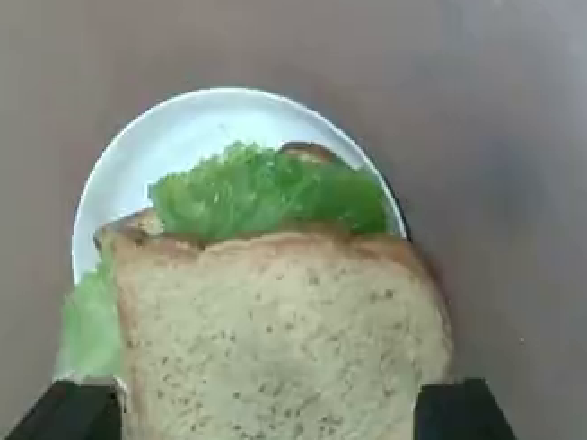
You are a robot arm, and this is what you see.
the small white plate at [200, 119] z-depth - 13.9 inches
straight-line distance the spot at pixel [331, 189] to the spot at pixel [451, 290] - 3.1 inches
Euclidean the spot at pixel [481, 27]–the small white plate at [200, 119] - 5.7 inches
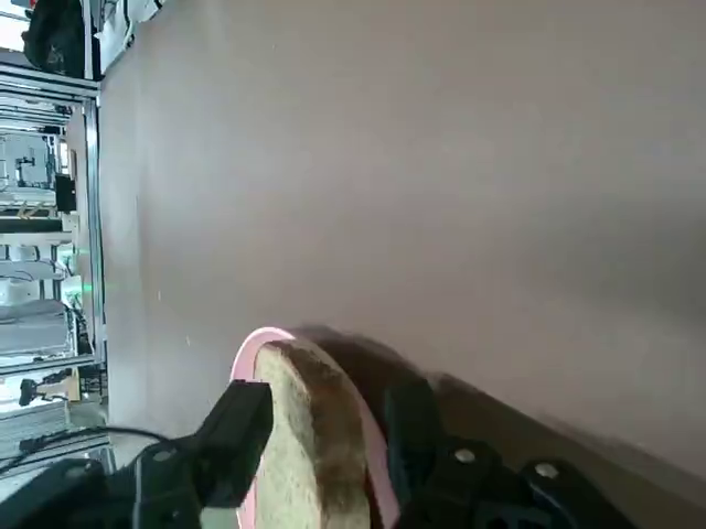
the bread at [314, 442] z-depth - 6.0 inches
straight-line distance the bread at [314, 442] to the spot at pixel [562, 106] - 5.4 inches
Euclidean the spot at pixel [306, 398]–the spot at pixel [66, 289] - 117.3 inches
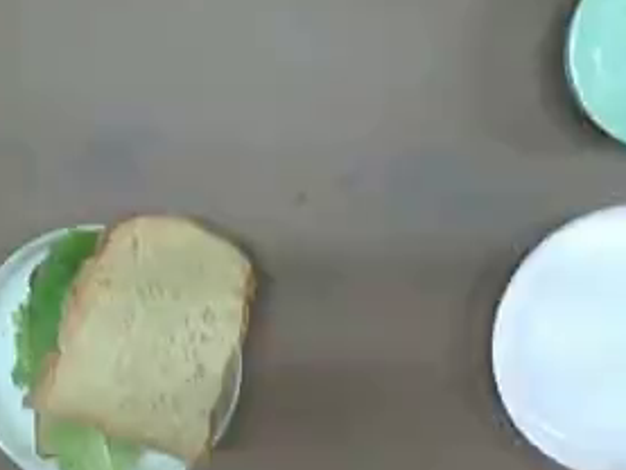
the sandwich at [143, 340] z-depth - 20.4 inches
straight-line distance the sandwich at [143, 340] to the spot at pixel [346, 136] - 7.4 inches
Euclidean the spot at pixel [355, 324]–the spot at pixel [328, 184] - 3.8 inches
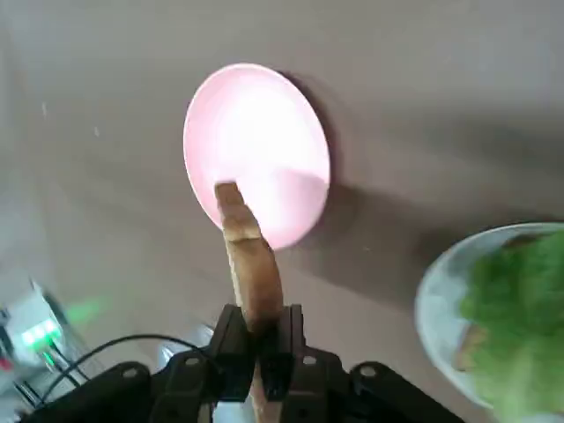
the pink plate at [256, 144] z-depth - 15.0 inches
straight-line distance the spot at pixel [6, 124] to the pink plate at [256, 144] - 28.1 inches
Euclidean the spot at pixel [538, 386]–the spot at pixel [336, 261] - 7.7 inches
